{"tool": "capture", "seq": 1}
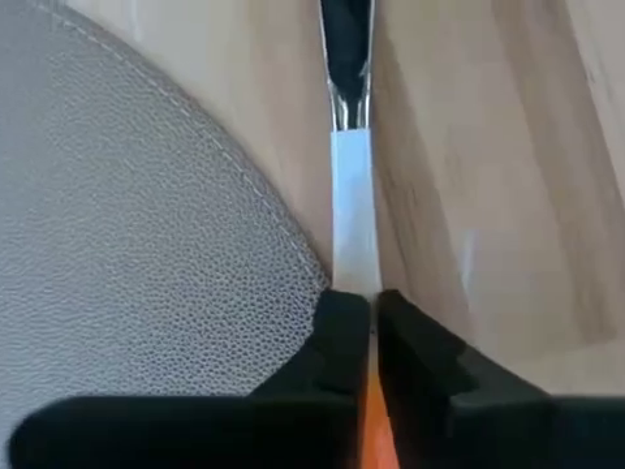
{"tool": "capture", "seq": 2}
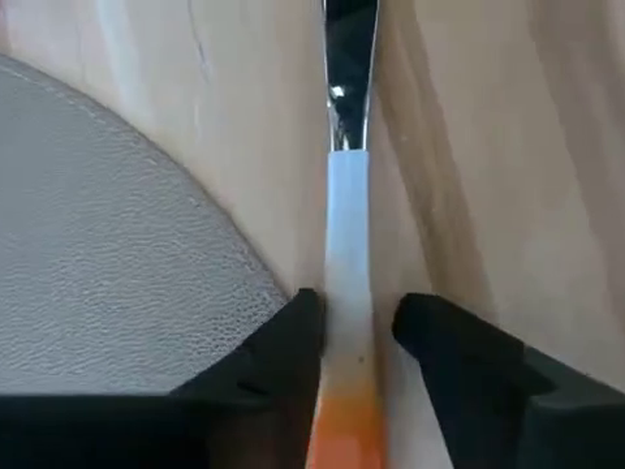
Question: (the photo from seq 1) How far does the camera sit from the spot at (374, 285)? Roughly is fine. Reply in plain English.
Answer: As far as I can tell, the spot at (374, 285) is 10 centimeters from the camera.

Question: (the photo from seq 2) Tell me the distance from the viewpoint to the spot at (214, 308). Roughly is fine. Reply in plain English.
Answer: Along the camera's viewing axis, the spot at (214, 308) is 10 centimeters out.

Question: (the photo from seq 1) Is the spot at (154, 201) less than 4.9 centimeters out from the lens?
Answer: no

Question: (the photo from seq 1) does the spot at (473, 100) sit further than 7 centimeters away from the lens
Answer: yes

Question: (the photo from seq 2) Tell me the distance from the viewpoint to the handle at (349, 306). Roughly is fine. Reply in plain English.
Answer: From where the picture was taken, the handle at (349, 306) is about 9 centimeters away.

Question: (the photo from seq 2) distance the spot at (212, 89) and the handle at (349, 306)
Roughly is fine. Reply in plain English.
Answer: The direct distance between the spot at (212, 89) and the handle at (349, 306) works out to 6 centimeters.

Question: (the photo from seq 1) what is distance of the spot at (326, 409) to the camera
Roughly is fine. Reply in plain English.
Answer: The spot at (326, 409) sits 3 centimeters from the camera.

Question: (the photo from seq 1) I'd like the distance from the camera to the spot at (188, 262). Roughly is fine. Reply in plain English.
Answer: Relative to the camera, the spot at (188, 262) sits at a depth of 11 centimeters.

